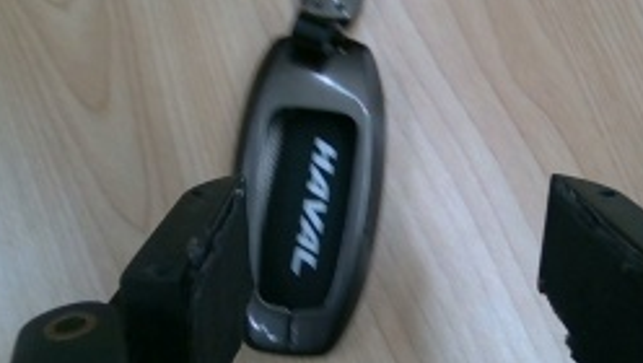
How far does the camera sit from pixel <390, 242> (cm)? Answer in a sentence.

Relative to the camera, pixel <390, 242> sits at a depth of 16.6cm.

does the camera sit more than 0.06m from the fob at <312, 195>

yes

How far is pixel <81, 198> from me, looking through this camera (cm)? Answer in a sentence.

Pixel <81, 198> sits 16.9cm from the camera.

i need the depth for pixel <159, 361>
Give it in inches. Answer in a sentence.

The z-distance from the camera to pixel <159, 361> is 2.6in.

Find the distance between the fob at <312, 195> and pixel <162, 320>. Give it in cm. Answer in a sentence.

Going straight from the fob at <312, 195> to pixel <162, 320> covers 9.1cm.

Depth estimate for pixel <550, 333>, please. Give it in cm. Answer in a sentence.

Seen from the camera, pixel <550, 333> lies at a depth of 16.0cm.

